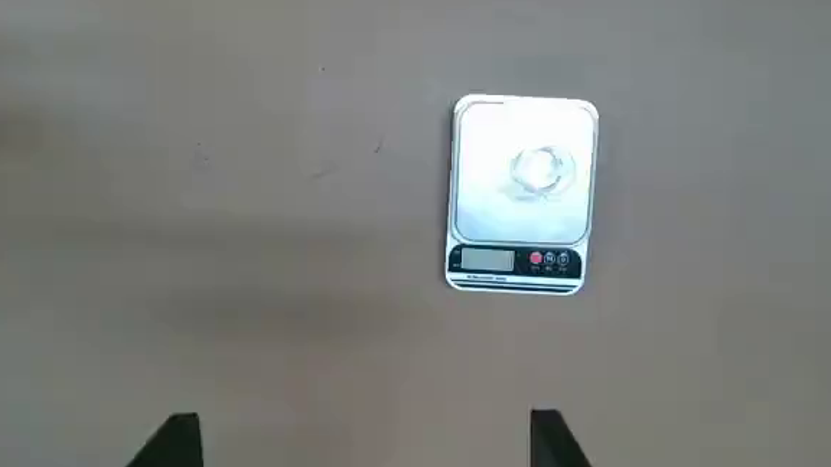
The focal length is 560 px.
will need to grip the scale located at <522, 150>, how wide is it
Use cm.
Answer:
~14.5 centimetres
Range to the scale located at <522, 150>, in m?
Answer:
~0.563 metres
